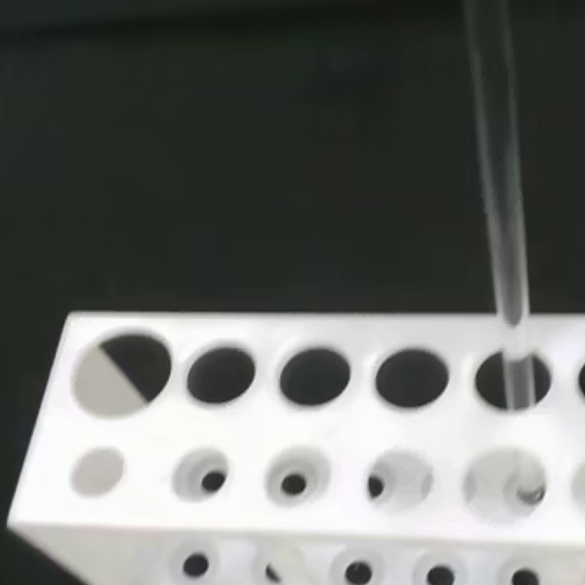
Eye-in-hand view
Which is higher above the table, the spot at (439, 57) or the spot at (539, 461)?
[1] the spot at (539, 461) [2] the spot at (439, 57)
1
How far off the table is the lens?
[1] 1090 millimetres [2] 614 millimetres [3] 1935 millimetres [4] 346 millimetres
4
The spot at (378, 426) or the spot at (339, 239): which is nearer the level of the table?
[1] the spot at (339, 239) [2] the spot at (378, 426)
1
